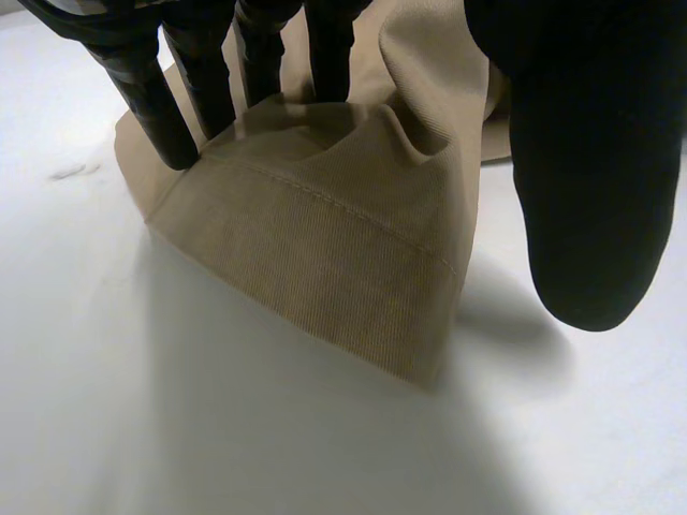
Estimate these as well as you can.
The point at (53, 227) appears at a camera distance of 18.2 centimeters.
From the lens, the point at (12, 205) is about 19.5 centimeters away.
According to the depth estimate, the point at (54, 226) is 18.3 centimeters from the camera.
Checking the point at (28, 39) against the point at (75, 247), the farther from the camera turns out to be the point at (28, 39).
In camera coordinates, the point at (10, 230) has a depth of 18.4 centimeters.
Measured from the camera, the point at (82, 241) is 17.6 centimeters away.
